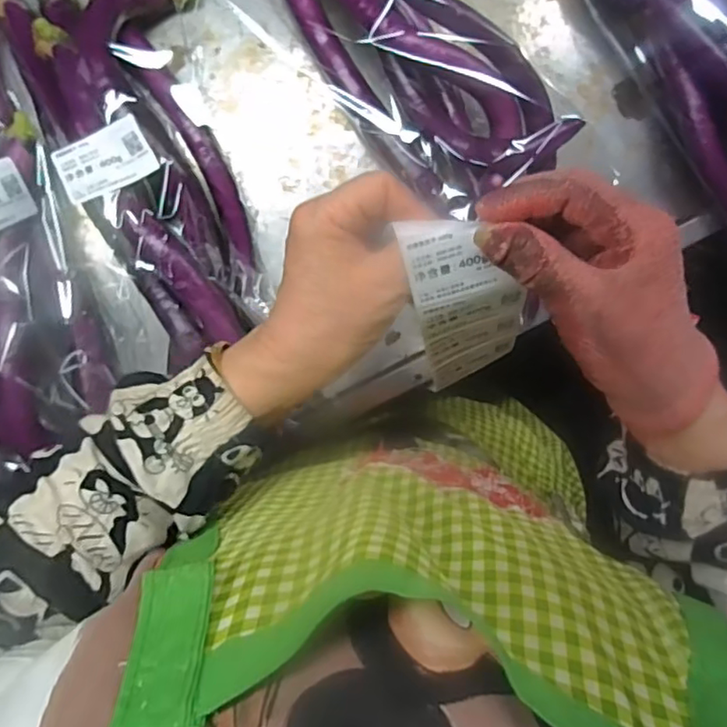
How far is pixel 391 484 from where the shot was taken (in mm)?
314

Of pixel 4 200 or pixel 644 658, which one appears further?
pixel 4 200

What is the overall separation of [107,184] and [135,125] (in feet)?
0.137

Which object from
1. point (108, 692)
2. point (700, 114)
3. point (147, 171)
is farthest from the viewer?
point (700, 114)

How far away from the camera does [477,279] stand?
0.977ft

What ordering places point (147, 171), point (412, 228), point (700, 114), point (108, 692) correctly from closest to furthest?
point (108, 692) → point (412, 228) → point (147, 171) → point (700, 114)

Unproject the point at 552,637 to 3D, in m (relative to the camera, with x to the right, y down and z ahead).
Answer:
(0.067, 0.094, 0.218)

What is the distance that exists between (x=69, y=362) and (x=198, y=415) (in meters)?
0.179

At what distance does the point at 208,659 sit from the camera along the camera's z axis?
0.682 ft

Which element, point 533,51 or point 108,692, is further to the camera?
point 533,51

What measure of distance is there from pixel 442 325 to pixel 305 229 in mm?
92

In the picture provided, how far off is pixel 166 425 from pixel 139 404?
17mm

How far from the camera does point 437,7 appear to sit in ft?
1.285

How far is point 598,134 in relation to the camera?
479 mm

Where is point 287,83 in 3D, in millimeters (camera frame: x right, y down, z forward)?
(-58, -222, 462)

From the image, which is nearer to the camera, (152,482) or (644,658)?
(644,658)

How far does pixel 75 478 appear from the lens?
0.293 meters

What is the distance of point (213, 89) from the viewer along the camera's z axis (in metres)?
0.456

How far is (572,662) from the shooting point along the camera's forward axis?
0.692ft

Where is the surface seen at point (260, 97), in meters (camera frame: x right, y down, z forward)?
(-0.079, -0.211, 0.463)

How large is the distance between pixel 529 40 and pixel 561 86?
4.6 cm

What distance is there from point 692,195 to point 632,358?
0.322 meters

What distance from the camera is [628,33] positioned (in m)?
0.454
